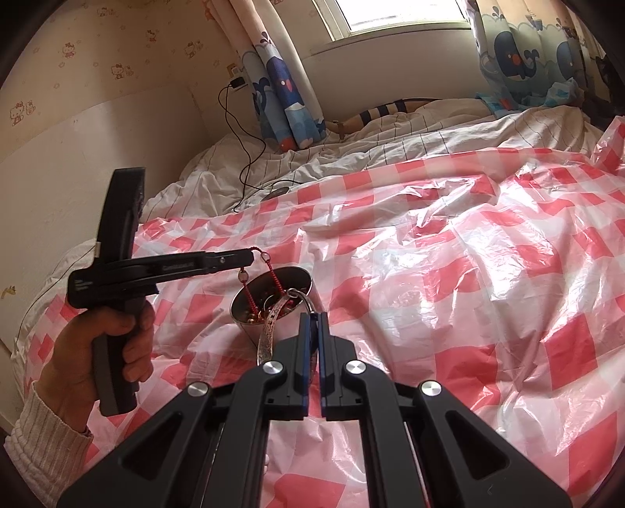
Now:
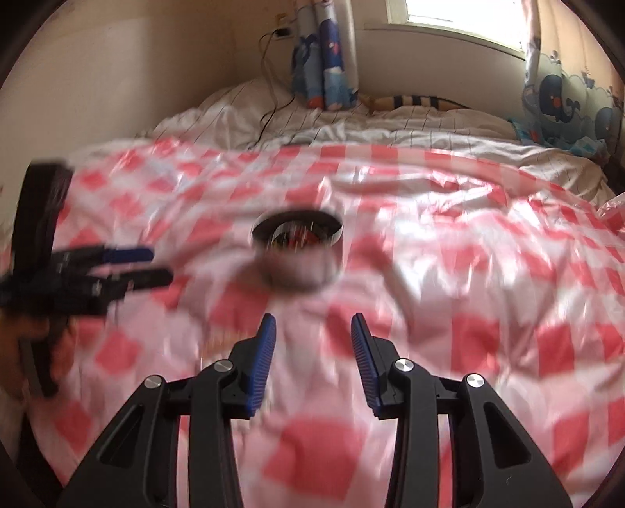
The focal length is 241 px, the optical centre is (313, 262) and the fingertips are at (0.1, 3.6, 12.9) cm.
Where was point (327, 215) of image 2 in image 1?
[301, 270]
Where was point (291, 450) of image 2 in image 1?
[282, 502]
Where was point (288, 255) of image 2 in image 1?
[266, 324]
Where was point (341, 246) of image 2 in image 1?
[318, 301]
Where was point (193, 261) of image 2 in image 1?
[193, 339]
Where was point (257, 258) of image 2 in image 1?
[244, 329]
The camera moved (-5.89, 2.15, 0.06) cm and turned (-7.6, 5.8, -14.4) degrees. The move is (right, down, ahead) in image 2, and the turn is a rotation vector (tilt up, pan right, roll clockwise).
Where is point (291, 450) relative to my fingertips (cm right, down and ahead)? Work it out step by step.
Match in image 1: (282, 502)
Lens distortion: too large to triangulate
Estimated depth ≈ 12.1 cm
Right of the camera ≈ -1.4 cm
Down from the camera ≈ 12.3 cm
From the fingertips = (right, down, depth) - fingertips = (-1.4, 12.3, 12.1) - (0.1, 3.6, 12.9) = (-1.5, 8.7, -0.8) cm
Between the fingers? no
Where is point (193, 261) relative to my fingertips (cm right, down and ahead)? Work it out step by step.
Match in image 1: (193, 339)
Lens distortion: too large to triangulate
Estimated depth ≈ 28.9 cm
Right of the camera ≈ -15.9 cm
Down from the camera ≈ -0.1 cm
From the fingertips = (right, down, depth) - fingertips = (-15.9, -0.1, 28.9) - (0.1, 3.6, 12.9) = (-16.0, -3.7, 16.0) cm
Between the fingers? no
